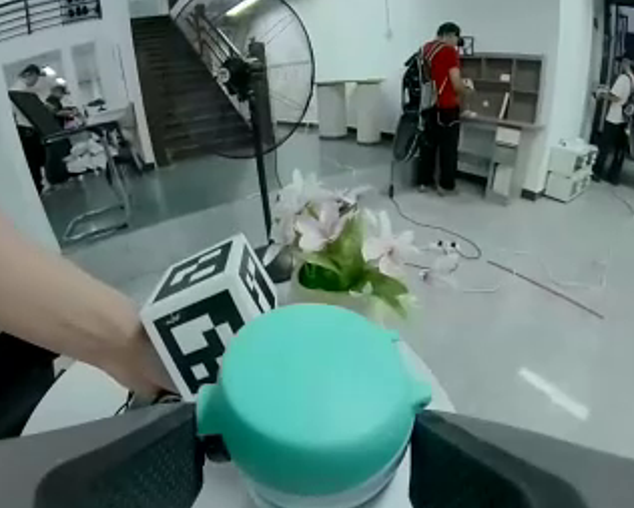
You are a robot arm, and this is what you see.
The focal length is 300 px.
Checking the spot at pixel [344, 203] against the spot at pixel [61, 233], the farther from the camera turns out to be the spot at pixel [61, 233].
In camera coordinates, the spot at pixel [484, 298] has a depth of 4.8 ft.
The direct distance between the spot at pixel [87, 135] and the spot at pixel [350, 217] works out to 6.6 ft.
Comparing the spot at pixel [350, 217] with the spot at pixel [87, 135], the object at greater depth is the spot at pixel [87, 135].
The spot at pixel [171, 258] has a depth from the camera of 6.1 ft.
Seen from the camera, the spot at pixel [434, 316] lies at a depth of 4.5 ft.
